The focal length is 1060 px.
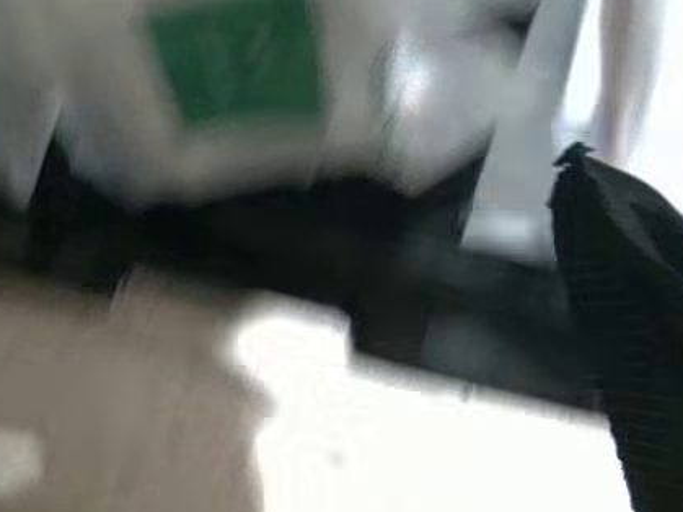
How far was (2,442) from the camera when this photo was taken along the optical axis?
27.3 cm

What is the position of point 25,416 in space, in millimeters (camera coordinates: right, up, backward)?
(-82, -42, -269)

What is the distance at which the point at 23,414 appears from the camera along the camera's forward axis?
269 mm

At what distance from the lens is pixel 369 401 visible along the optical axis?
0.27 meters

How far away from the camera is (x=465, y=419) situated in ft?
0.88

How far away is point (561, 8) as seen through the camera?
0.20m

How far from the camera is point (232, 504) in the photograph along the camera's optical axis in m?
0.28

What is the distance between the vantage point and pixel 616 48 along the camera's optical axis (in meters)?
0.20

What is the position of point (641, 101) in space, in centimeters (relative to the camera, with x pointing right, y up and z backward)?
(5.3, 2.8, -20.2)

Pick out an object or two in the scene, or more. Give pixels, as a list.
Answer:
- green-label packet [242,51]

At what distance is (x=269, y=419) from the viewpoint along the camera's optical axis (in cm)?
26.8
